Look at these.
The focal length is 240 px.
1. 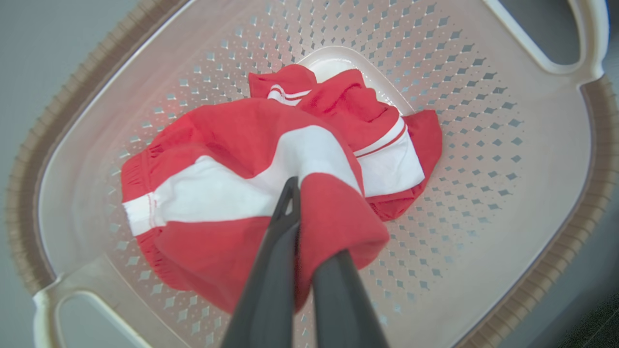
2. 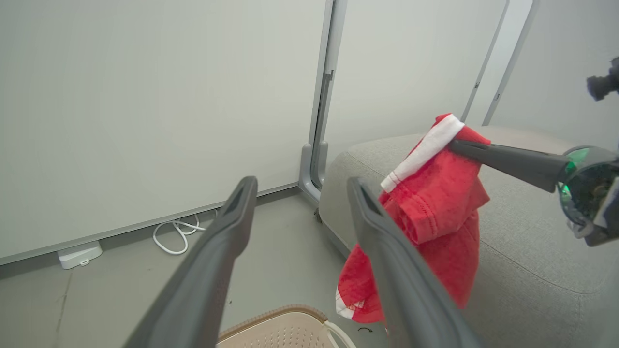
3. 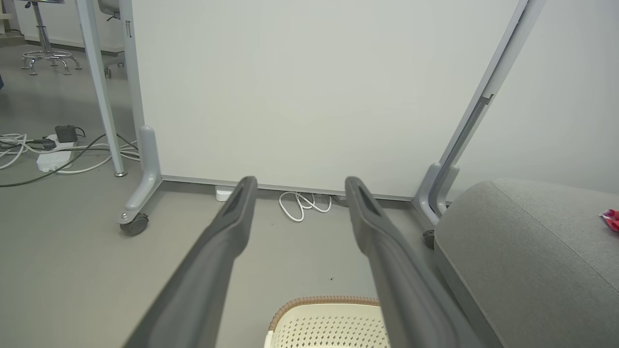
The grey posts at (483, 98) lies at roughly 29 in from the camera.
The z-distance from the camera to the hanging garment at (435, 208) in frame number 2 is 8 in.
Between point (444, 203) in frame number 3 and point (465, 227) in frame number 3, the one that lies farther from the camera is point (444, 203) in frame number 3.
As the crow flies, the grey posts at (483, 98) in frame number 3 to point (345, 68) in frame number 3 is 18 in.
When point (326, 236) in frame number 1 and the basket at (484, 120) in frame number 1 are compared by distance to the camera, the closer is point (326, 236) in frame number 1.
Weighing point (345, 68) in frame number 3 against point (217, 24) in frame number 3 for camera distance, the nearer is point (217, 24) in frame number 3.
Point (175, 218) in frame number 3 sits 28 in from the camera.
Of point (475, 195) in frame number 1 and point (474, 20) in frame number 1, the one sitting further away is point (475, 195) in frame number 1.
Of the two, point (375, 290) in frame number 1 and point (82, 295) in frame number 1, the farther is point (375, 290) in frame number 1.
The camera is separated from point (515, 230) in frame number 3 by 18 in.
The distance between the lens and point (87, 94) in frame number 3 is 53 in.
